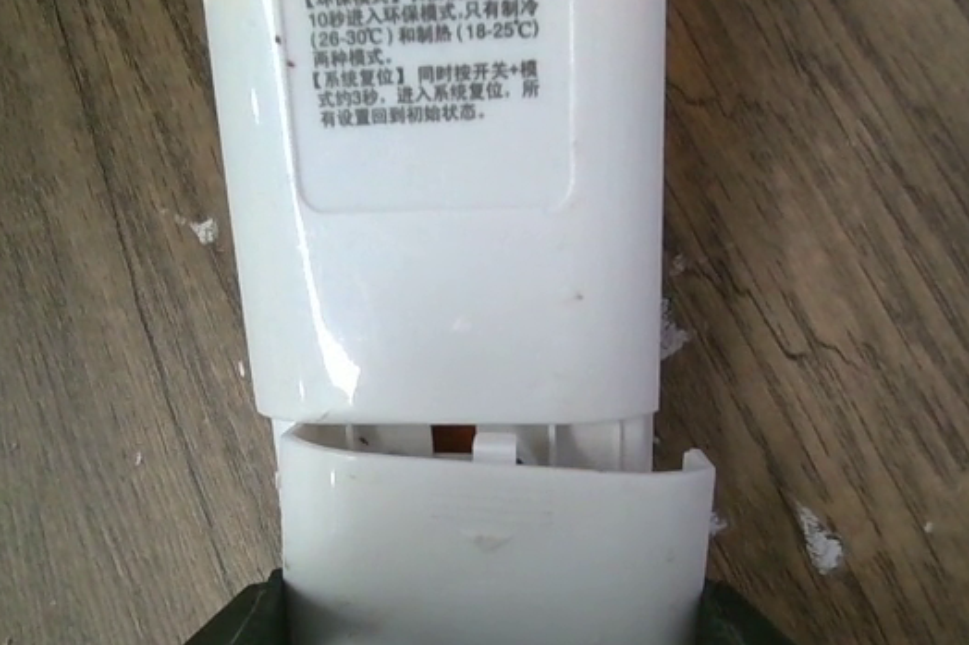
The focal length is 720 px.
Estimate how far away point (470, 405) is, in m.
0.085
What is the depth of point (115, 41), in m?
0.139
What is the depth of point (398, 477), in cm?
8.7
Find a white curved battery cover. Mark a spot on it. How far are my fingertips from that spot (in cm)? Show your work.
Where the fingertips would meet: pixel (524, 628), depth ≈ 9.5 cm
White curved battery cover: pixel (490, 562), depth ≈ 8.7 cm
Ahead = object depth - fingertip depth = 8.7 - 9.5 = -0.8 cm
Right of the fingertips ≈ -0.4 cm
Down from the fingertips ≈ -1.1 cm
Distance = sqrt(ahead^2 + right^2 + down^2) = sqrt((-0.8)^2 + (-0.4)^2 + (-1.1)^2) = 1.4 cm
